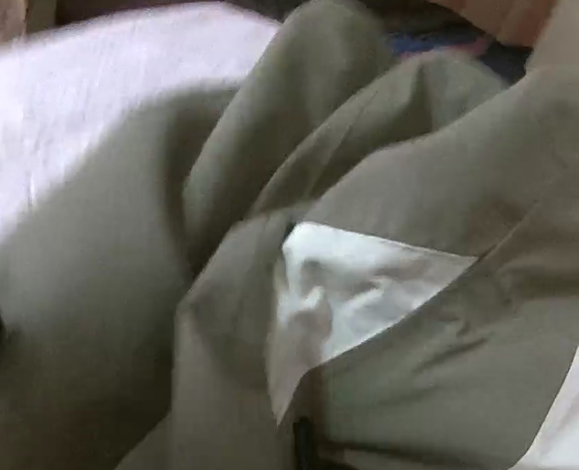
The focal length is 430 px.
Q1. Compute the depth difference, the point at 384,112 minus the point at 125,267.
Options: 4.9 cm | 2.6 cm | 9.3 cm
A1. 4.9 cm

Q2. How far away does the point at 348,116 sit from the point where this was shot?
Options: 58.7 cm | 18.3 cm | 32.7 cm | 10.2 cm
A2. 18.3 cm

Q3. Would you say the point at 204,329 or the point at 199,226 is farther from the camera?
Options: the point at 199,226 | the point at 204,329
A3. the point at 199,226

